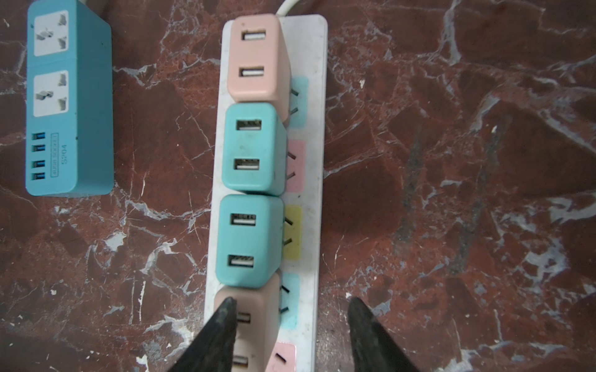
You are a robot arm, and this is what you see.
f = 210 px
Moving from the plug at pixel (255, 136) to the white square socket block at pixel (50, 84), does the horizontal pixel coordinate increase?
no
Considering only the white square socket block at pixel (50, 84) and the plug, is the white square socket block at pixel (50, 84) in the background or the foreground?
the background
To put a marker next to the plug on the side nearest the white square socket block at pixel (50, 84), should it go on the right or left of the plug in the photo?
left
Under the convention that brightness falls off with distance from the lens in a depth image, which object shows up more dimly, the plug or the white square socket block at pixel (50, 84)?
the white square socket block
